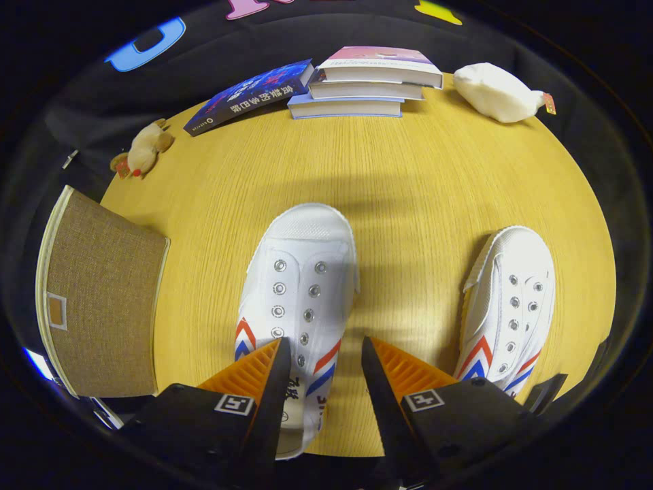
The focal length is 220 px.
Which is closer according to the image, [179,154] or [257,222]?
[257,222]

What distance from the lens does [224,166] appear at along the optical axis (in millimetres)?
285

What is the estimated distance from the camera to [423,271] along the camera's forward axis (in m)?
0.170

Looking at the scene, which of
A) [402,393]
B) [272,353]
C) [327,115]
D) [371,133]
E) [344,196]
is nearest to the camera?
[402,393]

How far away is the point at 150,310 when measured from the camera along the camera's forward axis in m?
0.211

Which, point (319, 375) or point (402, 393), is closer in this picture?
point (402, 393)

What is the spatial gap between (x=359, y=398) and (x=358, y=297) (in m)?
0.101

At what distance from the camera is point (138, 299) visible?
195 millimetres

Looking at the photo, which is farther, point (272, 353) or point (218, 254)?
point (218, 254)

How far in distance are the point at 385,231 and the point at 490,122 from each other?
27.9cm

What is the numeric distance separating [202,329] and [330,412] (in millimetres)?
160

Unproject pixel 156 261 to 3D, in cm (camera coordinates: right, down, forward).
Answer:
(-22.3, 2.2, 23.0)

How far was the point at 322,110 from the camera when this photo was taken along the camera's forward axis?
271 mm

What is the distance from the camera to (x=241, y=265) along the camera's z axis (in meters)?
0.213

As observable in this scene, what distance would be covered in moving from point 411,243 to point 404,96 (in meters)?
0.237

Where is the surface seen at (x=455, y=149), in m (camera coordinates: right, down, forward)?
(0.150, -0.131, 0.208)

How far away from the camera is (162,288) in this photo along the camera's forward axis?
0.228 m

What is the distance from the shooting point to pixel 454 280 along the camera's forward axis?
160 millimetres

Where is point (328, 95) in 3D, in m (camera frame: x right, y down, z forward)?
(0.002, -0.241, 0.246)

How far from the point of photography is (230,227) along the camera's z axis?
236mm

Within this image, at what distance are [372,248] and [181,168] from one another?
0.365 m

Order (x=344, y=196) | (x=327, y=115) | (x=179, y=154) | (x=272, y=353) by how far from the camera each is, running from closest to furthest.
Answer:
(x=272, y=353) → (x=344, y=196) → (x=327, y=115) → (x=179, y=154)

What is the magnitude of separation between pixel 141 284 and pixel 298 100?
0.362 m
